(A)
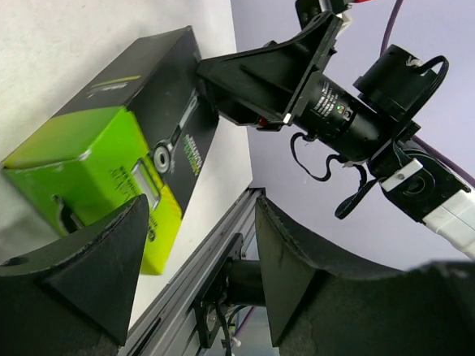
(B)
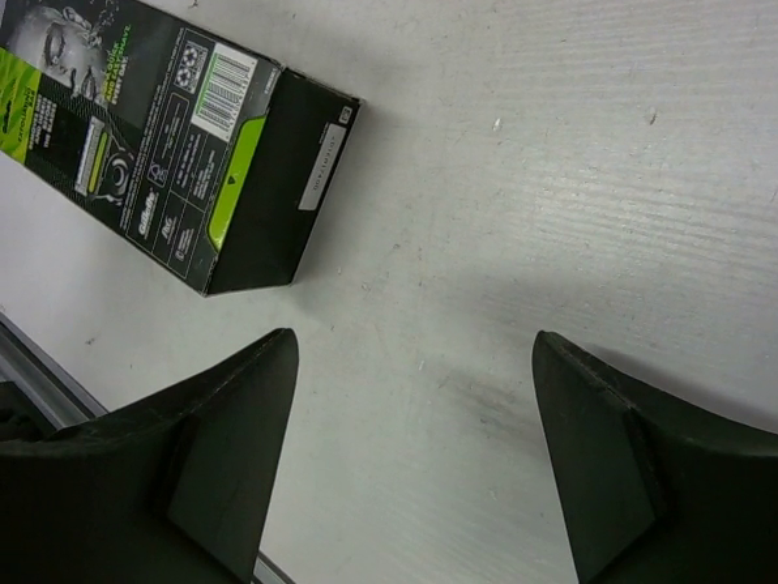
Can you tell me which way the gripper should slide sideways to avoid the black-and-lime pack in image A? Right.
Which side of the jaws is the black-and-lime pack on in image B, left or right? Left.
